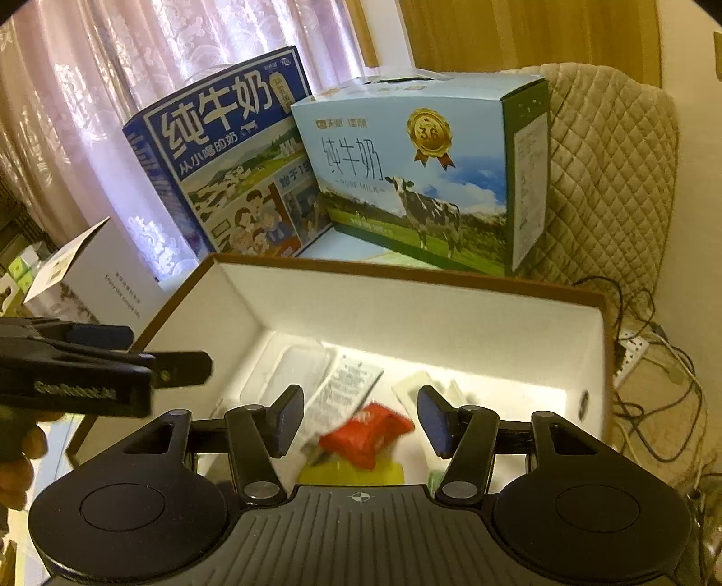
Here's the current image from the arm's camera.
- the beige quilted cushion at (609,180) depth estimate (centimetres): 41
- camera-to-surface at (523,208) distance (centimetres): 28
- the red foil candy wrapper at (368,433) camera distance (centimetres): 24
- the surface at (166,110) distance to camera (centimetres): 26
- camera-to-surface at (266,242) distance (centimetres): 42
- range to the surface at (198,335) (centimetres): 31
